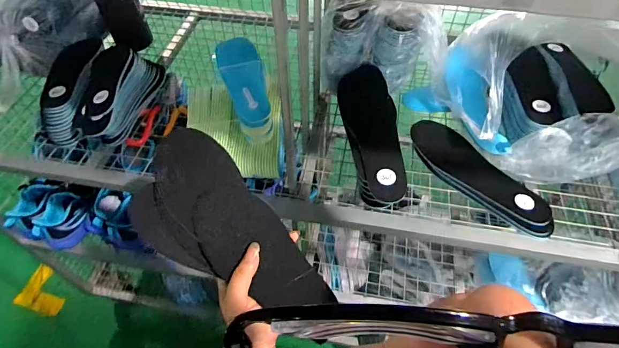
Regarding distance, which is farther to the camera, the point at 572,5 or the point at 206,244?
the point at 206,244

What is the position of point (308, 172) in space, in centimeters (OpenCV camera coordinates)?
(-0.1, -0.3, 63.0)

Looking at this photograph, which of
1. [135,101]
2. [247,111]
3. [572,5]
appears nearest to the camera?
[572,5]

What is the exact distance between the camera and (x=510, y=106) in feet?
2.162

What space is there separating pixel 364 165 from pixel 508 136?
0.282 meters

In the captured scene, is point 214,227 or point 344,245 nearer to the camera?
point 214,227

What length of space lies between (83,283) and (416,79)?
3.862 feet

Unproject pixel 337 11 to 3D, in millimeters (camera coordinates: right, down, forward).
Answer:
(49, -282, 654)

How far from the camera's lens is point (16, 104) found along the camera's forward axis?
0.750m

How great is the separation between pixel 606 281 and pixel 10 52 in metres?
1.243

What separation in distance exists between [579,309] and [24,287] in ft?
5.243

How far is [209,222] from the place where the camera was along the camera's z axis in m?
0.372

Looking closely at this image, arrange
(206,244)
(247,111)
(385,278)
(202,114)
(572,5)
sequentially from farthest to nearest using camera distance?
1. (385,278)
2. (202,114)
3. (247,111)
4. (206,244)
5. (572,5)

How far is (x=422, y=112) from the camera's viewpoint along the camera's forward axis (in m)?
0.719

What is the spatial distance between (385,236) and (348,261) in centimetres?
12.9

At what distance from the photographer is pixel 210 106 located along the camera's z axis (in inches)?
24.65

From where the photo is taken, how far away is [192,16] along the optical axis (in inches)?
36.66

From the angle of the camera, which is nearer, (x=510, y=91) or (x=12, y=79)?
(x=510, y=91)

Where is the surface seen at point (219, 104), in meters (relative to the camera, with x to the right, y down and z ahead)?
(-0.150, -0.117, 0.632)

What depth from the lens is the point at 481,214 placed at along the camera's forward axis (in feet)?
1.908

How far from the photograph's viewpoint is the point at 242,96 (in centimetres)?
55.6

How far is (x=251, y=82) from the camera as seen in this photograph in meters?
0.564

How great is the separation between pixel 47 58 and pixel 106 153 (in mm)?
266
